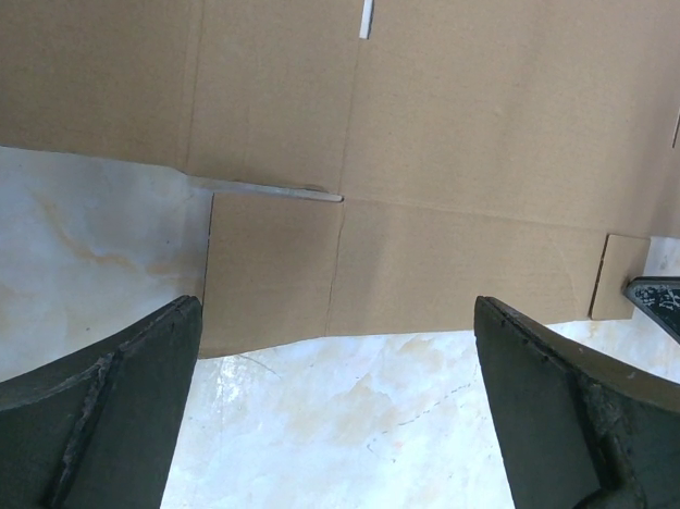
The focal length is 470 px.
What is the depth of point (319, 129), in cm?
17.5
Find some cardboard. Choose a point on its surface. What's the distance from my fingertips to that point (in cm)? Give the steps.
Where the fingertips would meet: at (337, 309), depth ≈ 14.9 cm
Cardboard: at (626, 252), depth ≈ 30.7 cm
Ahead = object depth - fingertip depth = 30.7 - 14.9 = 15.8 cm
Right of the fingertips ≈ 19.0 cm
Down from the fingertips ≈ -1.6 cm
Total distance = √(ahead² + right² + down²) = √(15.8² + 19.0² + (-1.6)²) = 24.8 cm
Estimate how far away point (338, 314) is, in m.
0.197
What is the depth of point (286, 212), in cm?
17.4
